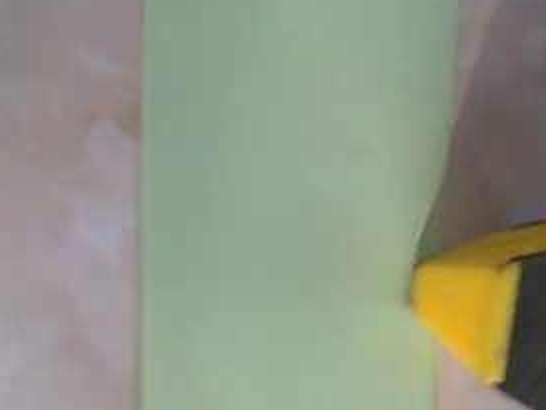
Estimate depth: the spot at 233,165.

19.1 centimetres.

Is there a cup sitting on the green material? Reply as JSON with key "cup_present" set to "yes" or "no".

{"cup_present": "no"}

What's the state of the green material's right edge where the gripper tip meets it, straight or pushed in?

pushed in

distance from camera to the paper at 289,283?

20.4 centimetres.

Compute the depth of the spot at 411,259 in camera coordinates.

23.0 centimetres.

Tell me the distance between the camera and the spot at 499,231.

24.0 centimetres.

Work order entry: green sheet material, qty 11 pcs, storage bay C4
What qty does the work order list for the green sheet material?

11 pcs

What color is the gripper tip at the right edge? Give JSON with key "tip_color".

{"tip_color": "yellow"}

